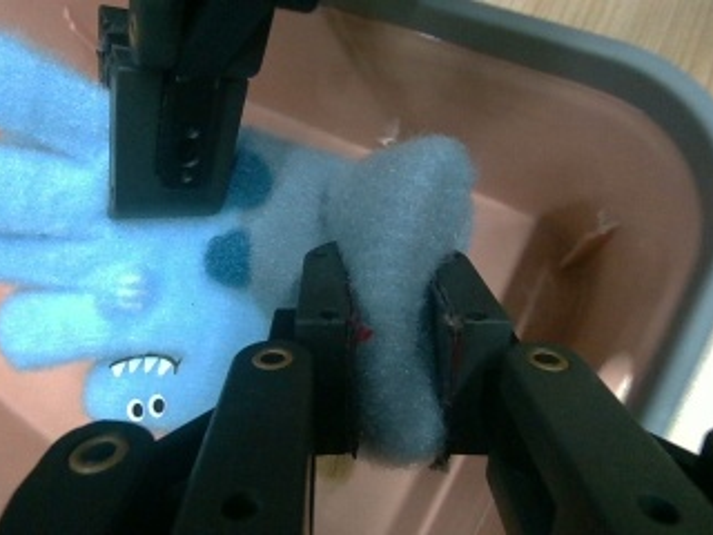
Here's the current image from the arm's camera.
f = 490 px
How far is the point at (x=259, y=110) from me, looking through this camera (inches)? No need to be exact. 9 inches
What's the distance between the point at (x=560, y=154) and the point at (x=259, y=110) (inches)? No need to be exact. 5 inches
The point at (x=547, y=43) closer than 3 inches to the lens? no
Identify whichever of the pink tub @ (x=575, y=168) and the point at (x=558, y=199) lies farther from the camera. the point at (x=558, y=199)
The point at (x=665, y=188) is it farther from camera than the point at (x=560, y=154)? no
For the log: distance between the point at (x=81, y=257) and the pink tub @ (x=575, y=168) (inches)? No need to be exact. 5 inches
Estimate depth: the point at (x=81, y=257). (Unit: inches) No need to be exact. 4 inches
